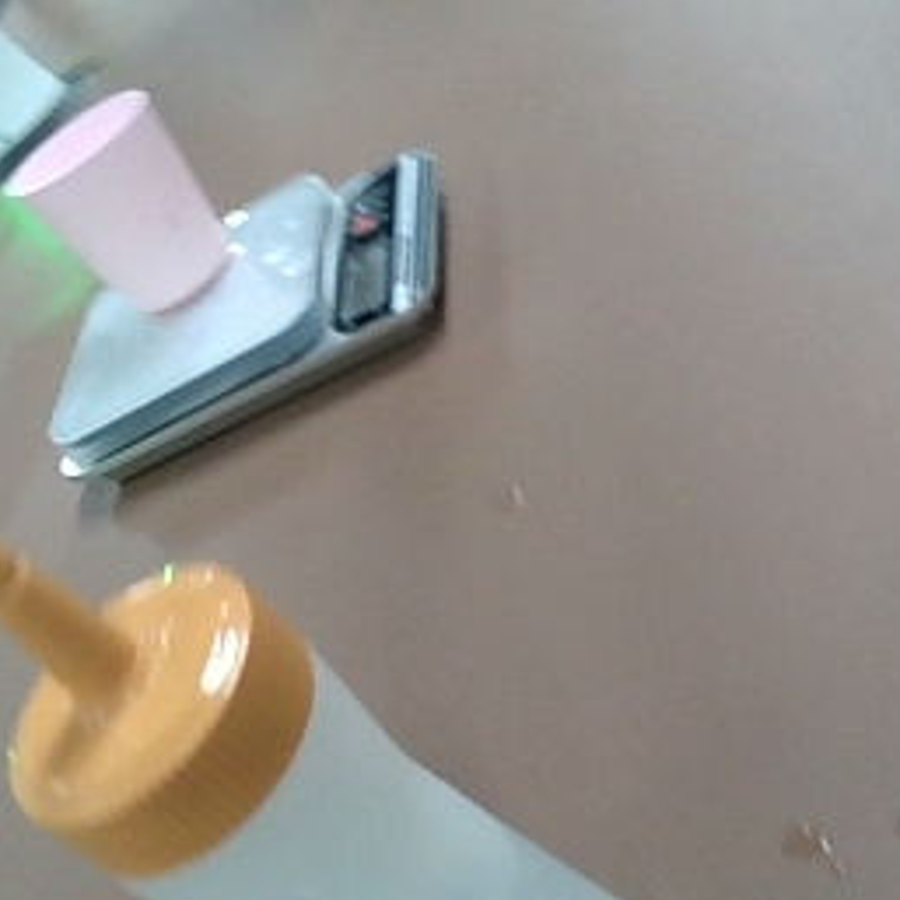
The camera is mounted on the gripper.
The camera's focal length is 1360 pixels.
Prompt: Pulling the pink cup to centre it in the picture: is the trailing edge its right or left side?
Response: left

Prompt: Scanning the photo from top to bottom, do you reach the pink cup after the small translucent whitish squeeze bottle near (194, 747)?
Response: no

Prompt: Taking min over x of the image's centre point and the small translucent whitish squeeze bottle near (194, 747), which would be picked, the object or the centre?
Response: the object

Prompt: If this photo were mirrored side-to-side, on which side of centre would the pink cup be: right or left?
Response: right

Prompt: First claim: the small translucent whitish squeeze bottle near (194, 747) is not nearer the camera than the pink cup. Second claim: the pink cup is not nearer the camera than the small translucent whitish squeeze bottle near (194, 747). Which is mistaken, the first claim or the second claim?
Response: the first claim

Prompt: If detections are sorted by top-left-origin y in ascending order, which comes first, the small translucent whitish squeeze bottle near (194, 747) or the pink cup?
Response: the pink cup

